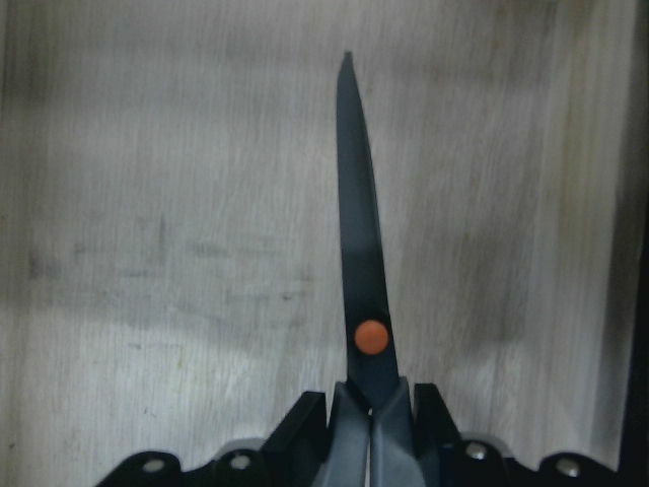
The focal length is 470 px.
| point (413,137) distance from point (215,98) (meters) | 0.078 |
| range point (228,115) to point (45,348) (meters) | 0.116 |
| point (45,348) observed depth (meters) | 0.183 |
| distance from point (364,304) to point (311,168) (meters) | 0.071 |
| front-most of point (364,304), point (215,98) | point (364,304) |
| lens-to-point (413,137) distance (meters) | 0.182 |
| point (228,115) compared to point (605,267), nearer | point (605,267) |
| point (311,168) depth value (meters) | 0.181 |
